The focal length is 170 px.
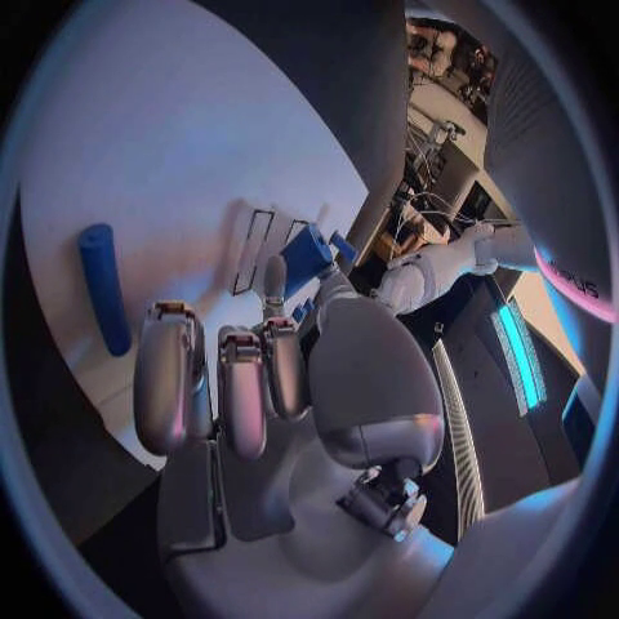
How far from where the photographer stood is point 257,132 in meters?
0.075

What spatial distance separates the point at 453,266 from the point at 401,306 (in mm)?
206

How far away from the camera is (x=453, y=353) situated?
7.030ft

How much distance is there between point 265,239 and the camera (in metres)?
0.119

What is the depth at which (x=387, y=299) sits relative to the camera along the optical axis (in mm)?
344

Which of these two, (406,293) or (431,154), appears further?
(431,154)

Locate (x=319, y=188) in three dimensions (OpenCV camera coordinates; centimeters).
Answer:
(1.3, -9.5, 15.8)

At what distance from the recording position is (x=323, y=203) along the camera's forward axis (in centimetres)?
18.1

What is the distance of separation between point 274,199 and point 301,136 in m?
0.043

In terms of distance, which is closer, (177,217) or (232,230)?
(177,217)

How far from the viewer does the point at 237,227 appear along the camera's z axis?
0.346 ft

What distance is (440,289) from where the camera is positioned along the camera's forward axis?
36.0 cm

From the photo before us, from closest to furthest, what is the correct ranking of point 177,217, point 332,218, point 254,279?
point 177,217 → point 254,279 → point 332,218

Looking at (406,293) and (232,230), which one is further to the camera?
(406,293)

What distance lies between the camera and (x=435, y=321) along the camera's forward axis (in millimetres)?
2509

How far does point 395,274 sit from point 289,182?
32.5 cm

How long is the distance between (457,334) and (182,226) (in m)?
3.334

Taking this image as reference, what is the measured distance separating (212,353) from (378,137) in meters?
0.308

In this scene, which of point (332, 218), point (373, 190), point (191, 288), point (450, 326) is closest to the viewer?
point (191, 288)

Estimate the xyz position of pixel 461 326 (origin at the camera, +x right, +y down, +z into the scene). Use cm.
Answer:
(252.7, 24.6, 215.5)

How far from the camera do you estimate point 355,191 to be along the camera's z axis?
23.9 centimetres

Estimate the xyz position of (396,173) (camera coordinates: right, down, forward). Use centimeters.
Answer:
(26.3, -31.3, 40.6)

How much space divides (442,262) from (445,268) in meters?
0.015
